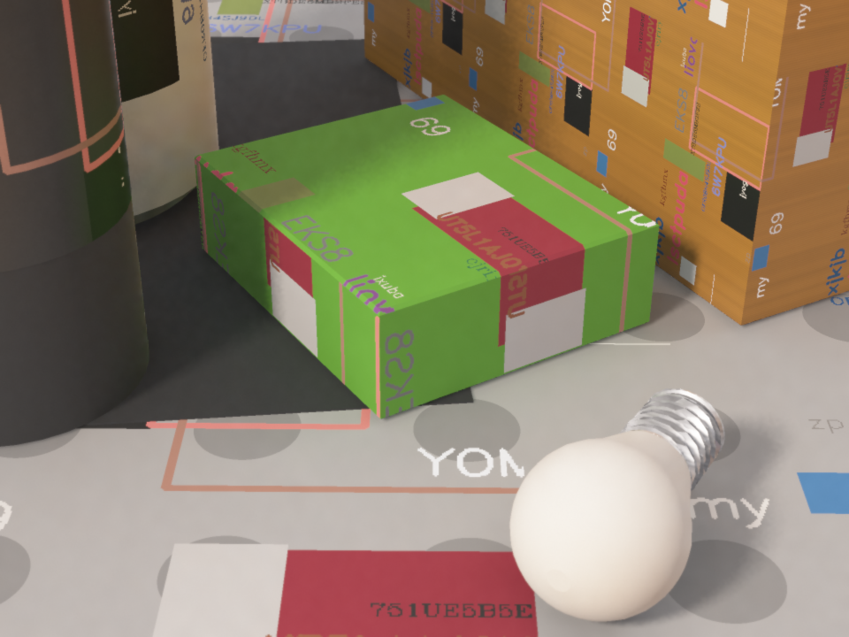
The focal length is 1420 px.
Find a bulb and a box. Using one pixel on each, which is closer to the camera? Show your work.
Bulb: at (616, 510), depth ≈ 23.0 cm
Box: at (424, 249), depth ≈ 30.6 cm
Compare the depths: 23.0 < 30.6
Closer to the camera: bulb
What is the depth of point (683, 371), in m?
0.315
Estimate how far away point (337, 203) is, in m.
0.324
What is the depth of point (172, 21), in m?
0.350
